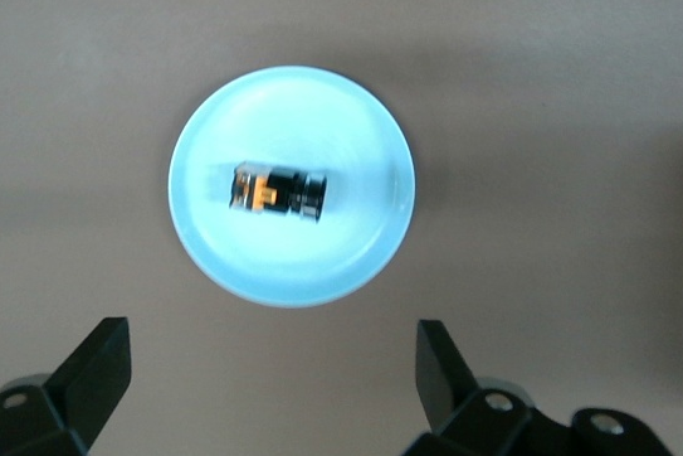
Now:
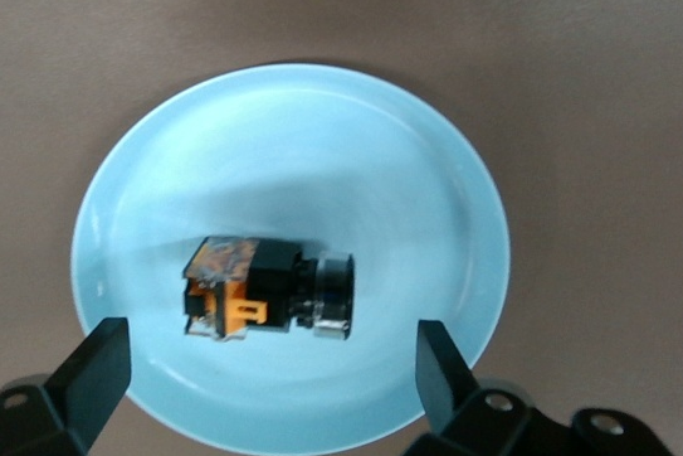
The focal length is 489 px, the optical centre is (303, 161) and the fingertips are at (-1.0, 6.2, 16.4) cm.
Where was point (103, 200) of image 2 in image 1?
[192, 130]
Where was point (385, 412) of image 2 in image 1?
[338, 279]
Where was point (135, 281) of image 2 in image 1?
[200, 182]
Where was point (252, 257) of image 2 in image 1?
[271, 169]
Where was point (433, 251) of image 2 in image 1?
[373, 186]
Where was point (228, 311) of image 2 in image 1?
[255, 194]
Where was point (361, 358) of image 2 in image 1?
[325, 239]
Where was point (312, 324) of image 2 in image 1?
[299, 210]
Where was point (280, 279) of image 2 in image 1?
[285, 182]
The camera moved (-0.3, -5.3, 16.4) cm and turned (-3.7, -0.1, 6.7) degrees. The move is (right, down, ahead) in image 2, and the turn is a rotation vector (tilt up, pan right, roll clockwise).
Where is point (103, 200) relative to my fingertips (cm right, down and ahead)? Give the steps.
In image 1: (192, 130)
Lens distortion: small
With the camera's turn undone = (192, 130) rotated by (3.7, 0.1, -6.7) degrees = (188, 111)
Shift in y = 111 - 200 = -89 px
Pixels from centre = 111 - 161 = -50 px
Depth = (focal length * move down - pixels from centre * move ahead) / shift = (489 * (-5.3) - (-50) * 16.4) / (-89) = (-2591.7 - (-820)) / (-89) = -1771.7 / (-89) = 19.9 cm
Right of the camera = (x - centre x) * depth / focal length = (103 - 303) * 19.9 / 489 = -8.1 cm
Down from the camera = (y - centre y) * depth / focal length = (200 - 161) * 19.9 / 489 = 1.6 cm
From the fingertips = (right, down, depth) - fingertips = (-8.1, 1.6, 19.9) - (-1.0, 6.2, 16.4) = (-7.1, -4.6, 3.5) cm
Between the fingers? no
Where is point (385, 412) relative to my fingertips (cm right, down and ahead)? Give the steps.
In image 1: (338, 279)
Lens distortion: small
With the camera's turn undone = (338, 279) rotated by (3.7, 0.1, -6.7) degrees = (350, 241)
Shift in y = 241 - 412 = -171 px
Pixels from centre = 241 - 161 = 80 px
Depth = (focal length * move down - pixels from centre * move ahead) / shift = (489 * (-5.3) - 80 * 16.4) / (-171) = (-2591.7 - 1312) / (-171) = -3903.7 / (-171) = 22.8 cm
Right of the camera = (x - centre x) * depth / focal length = (385 - 303) * 22.8 / 489 = 3.8 cm
Down from the camera = (y - centre y) * depth / focal length = (412 - 161) * 22.8 / 489 = 11.7 cm
From the fingertips = (right, down, depth) - fingertips = (3.8, 11.7, 22.8) - (-1.0, 6.2, 16.4) = (4.8, 5.5, 6.4) cm
Between the fingers? no
